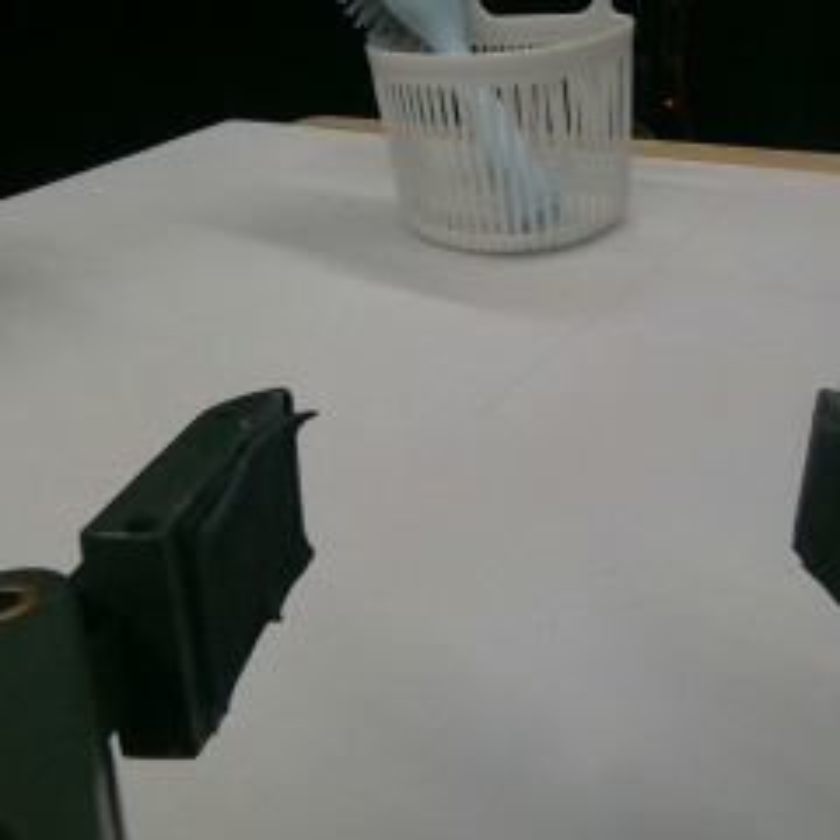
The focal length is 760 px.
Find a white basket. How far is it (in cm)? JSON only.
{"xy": [509, 113], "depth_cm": 32.9}
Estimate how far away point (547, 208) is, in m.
0.359
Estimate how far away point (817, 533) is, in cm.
9.5
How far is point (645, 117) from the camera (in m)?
1.774
